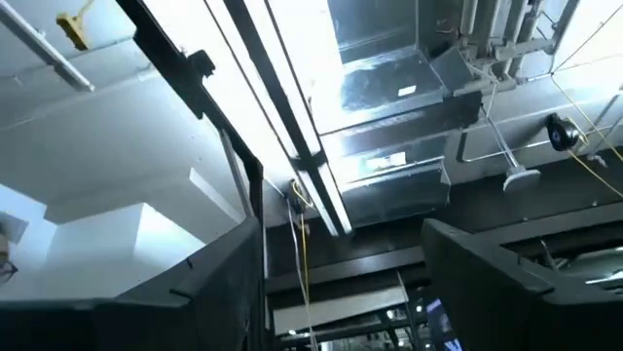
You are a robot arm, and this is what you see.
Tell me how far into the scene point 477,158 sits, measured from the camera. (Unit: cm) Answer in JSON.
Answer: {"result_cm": 350.1}
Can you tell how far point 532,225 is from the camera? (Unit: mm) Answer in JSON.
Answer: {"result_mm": 3332}
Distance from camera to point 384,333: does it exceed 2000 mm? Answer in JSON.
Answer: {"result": true}
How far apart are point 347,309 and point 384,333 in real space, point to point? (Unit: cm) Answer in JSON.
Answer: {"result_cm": 47.8}
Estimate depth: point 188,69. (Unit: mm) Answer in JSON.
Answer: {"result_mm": 769}
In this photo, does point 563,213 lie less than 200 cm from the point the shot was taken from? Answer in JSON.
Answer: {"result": false}
